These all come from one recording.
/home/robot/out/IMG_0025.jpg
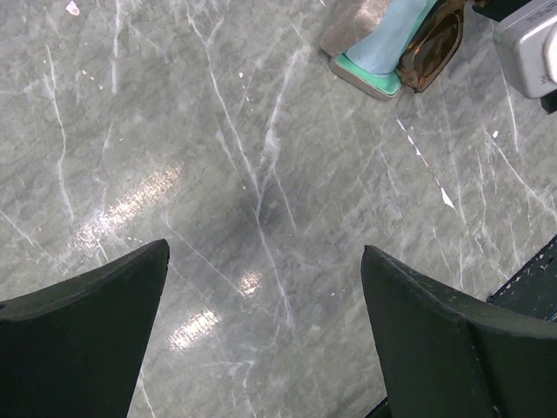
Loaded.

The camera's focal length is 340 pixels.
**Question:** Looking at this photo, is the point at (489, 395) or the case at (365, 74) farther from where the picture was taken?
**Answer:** the case at (365, 74)

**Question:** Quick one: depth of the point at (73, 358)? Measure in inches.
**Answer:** 3.2 in

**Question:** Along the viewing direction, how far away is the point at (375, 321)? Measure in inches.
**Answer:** 5.0 in

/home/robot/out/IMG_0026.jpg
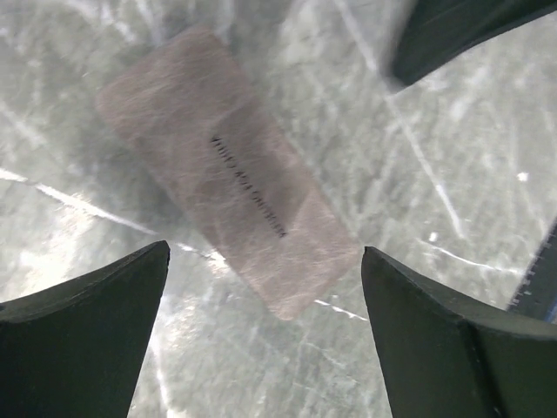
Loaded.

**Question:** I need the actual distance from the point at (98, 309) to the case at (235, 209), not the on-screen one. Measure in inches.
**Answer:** 3.7 in

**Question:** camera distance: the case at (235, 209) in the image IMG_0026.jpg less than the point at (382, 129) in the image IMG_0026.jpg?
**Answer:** yes

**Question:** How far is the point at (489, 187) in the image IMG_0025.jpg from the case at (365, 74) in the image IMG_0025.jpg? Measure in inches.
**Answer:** 6.9 in

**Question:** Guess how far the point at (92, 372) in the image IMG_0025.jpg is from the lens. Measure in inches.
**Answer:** 3.6 in

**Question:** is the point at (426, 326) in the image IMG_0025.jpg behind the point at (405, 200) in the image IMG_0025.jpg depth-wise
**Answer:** no

